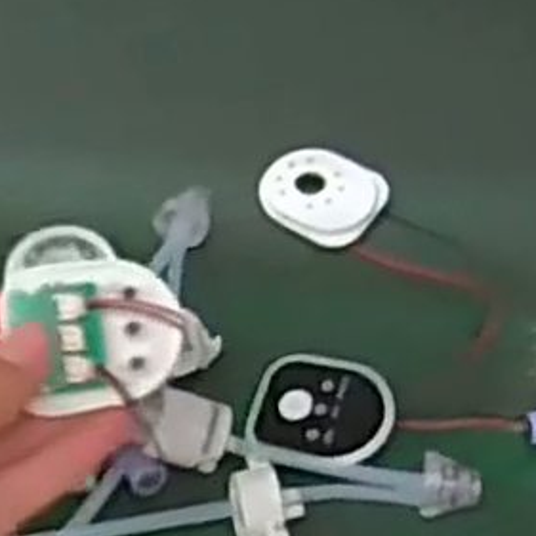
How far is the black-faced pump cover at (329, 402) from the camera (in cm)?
53.7
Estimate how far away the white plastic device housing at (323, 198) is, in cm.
62.0
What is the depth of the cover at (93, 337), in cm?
43.7
